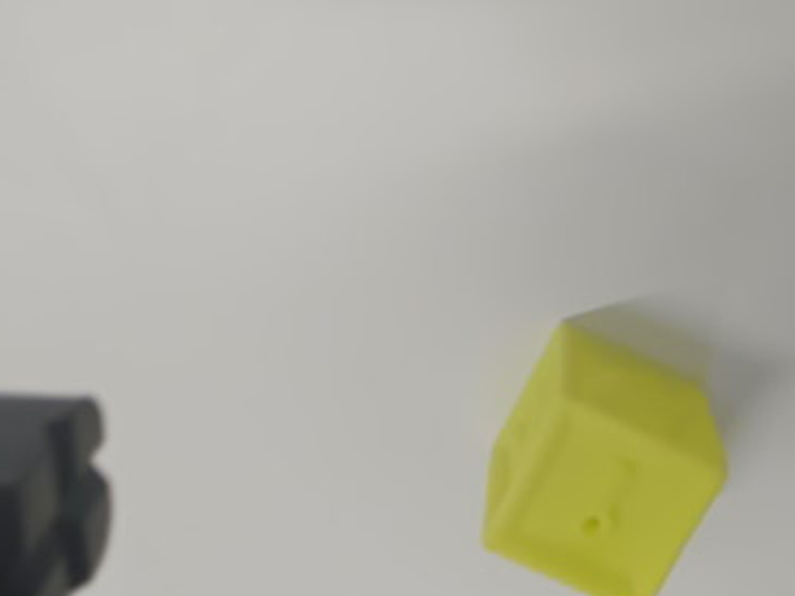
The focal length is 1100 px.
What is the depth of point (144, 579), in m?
0.390
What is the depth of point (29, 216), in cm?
35.6
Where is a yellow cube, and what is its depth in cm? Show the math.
Position in the image: (606, 475)
Opposite edges: (553, 575), (659, 363)
Apparent size = sqrt((659 - 553)**2 + (575 - 363)**2) = 237 px
True size ~ 7.6 cm
Distance = focal length * true size / apparent size = 1100 * 7.6 / 237 = 35.3 cm
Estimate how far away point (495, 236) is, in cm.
35.9
